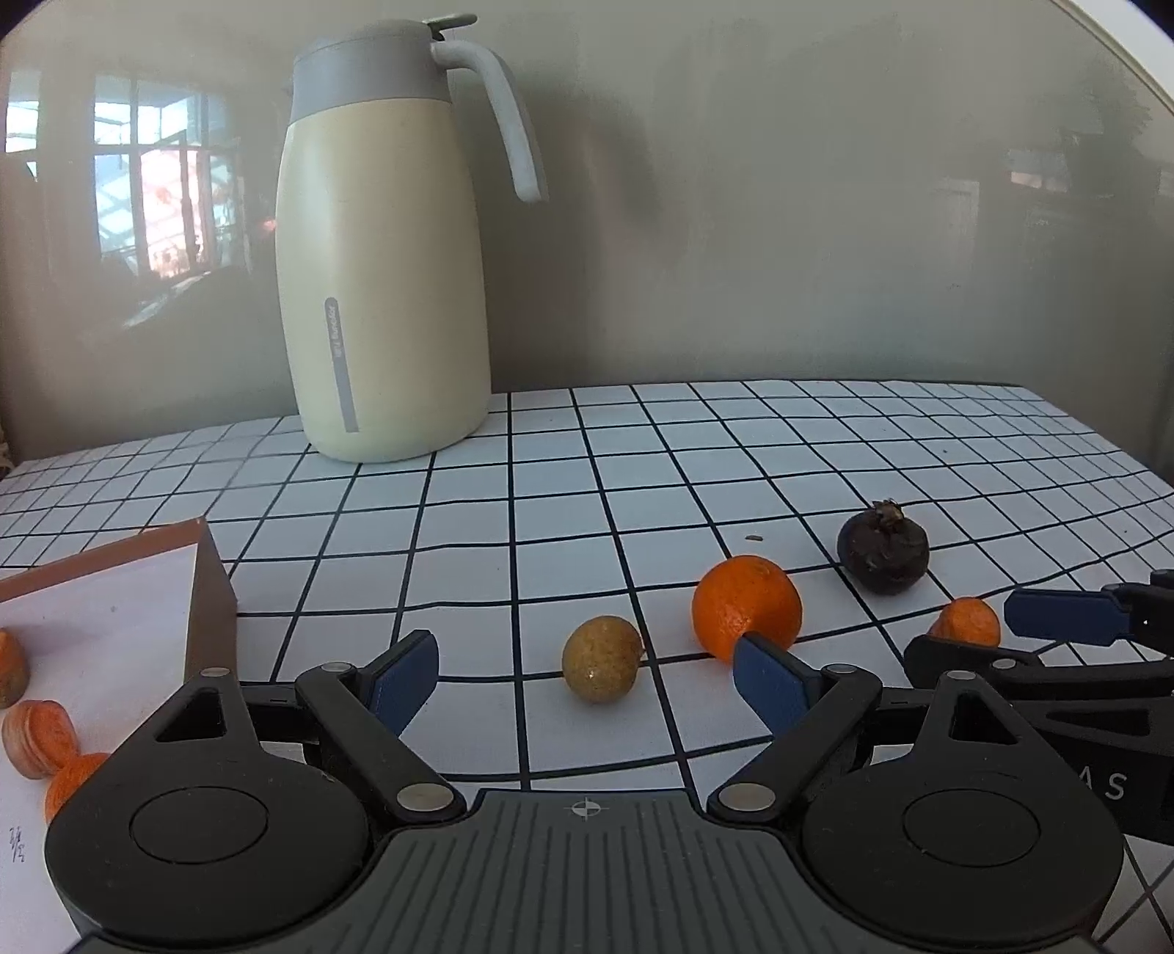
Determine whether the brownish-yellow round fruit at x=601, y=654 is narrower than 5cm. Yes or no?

Yes

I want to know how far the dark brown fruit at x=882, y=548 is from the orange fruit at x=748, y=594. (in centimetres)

About 8.0cm apart.

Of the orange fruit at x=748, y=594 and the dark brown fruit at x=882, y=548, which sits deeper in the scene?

That would be the dark brown fruit.

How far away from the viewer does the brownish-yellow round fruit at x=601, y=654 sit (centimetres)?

It's about 16.7cm away.

